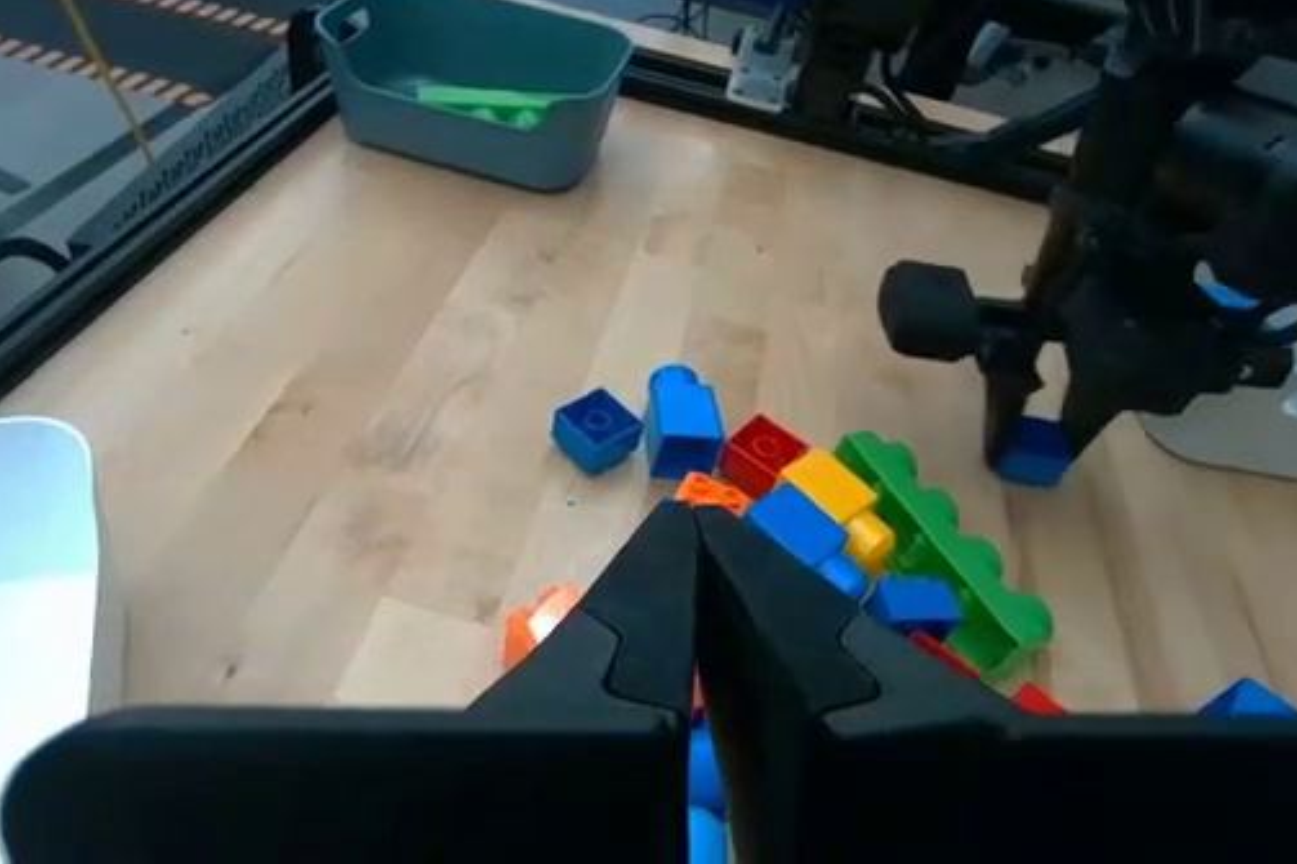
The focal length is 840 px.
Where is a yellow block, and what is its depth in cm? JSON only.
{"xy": [818, 473], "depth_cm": 38.8}
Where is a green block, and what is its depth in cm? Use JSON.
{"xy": [1006, 628], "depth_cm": 33.9}
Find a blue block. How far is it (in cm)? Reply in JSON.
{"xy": [687, 437], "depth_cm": 39.4}
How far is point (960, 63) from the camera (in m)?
0.996
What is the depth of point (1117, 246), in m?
0.350
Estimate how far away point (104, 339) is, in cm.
41.5
